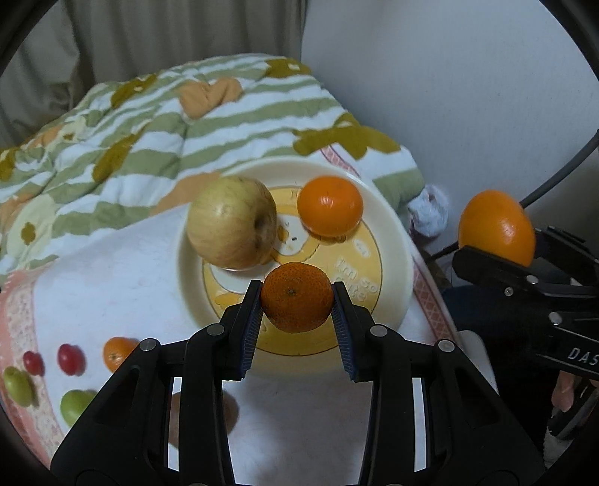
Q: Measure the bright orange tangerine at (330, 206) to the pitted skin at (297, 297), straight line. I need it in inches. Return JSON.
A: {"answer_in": 4.2}
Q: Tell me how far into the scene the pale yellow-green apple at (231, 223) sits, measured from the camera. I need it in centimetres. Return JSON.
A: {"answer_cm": 14.0}
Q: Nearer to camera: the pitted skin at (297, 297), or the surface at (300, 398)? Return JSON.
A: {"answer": "pitted skin at (297, 297)"}
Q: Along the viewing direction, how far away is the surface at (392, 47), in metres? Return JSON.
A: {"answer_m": 0.516}
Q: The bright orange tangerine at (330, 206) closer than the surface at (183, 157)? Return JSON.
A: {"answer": true}
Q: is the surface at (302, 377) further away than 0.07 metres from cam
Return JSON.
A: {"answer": true}
